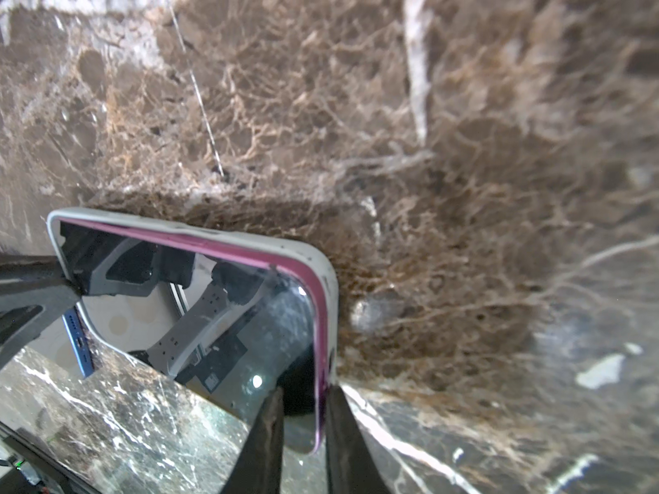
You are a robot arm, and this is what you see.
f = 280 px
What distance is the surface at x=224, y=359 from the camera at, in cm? 10.3 cm.
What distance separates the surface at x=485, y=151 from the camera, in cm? 6.6 cm.
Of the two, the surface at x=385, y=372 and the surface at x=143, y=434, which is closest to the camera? The surface at x=385, y=372.
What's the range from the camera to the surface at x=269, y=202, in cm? 9.0 cm.
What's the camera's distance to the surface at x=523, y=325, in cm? 7.5 cm.
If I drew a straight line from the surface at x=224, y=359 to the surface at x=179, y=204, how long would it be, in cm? 5.9 cm.
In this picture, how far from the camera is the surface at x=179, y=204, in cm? 10.5 cm.
